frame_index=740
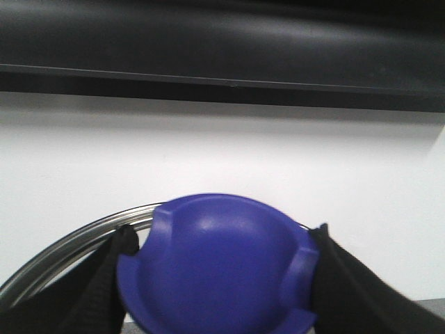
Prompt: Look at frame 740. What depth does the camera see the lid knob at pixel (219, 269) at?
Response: 11.1 cm

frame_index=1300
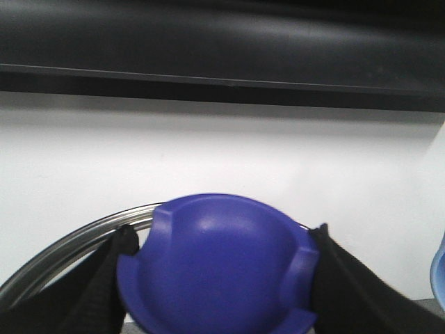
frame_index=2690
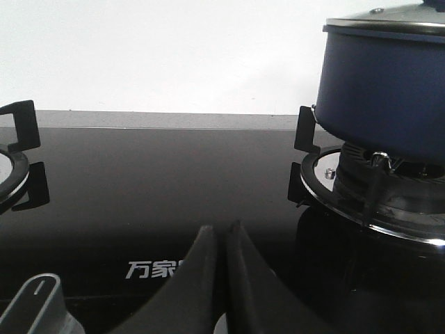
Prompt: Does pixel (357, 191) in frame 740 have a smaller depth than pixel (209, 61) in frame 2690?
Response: yes

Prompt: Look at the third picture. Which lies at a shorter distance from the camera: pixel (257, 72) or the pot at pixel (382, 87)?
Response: the pot at pixel (382, 87)

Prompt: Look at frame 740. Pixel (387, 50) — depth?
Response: 36.8 cm

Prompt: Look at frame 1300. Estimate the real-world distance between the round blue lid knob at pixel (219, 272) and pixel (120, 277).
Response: 3.2 cm

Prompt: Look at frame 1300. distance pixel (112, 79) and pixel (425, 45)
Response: 33.6 cm

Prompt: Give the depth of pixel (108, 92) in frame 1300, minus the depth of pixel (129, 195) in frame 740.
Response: -9.9 cm

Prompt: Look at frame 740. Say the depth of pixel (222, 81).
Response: 31.3 cm

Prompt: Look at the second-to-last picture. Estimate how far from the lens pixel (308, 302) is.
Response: 10.3 cm

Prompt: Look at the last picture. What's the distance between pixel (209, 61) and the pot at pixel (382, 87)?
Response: 32.8 cm

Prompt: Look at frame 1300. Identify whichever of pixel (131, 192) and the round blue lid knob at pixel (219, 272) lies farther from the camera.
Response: pixel (131, 192)

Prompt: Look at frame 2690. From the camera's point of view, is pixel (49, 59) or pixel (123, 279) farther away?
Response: pixel (49, 59)

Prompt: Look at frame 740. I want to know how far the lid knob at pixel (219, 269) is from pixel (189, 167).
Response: 29.6 cm

